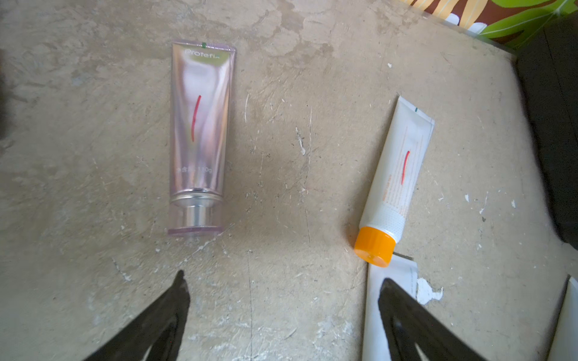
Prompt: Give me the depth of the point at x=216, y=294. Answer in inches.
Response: 5.8 in

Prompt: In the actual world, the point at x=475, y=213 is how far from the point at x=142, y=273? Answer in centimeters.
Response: 31.8 cm

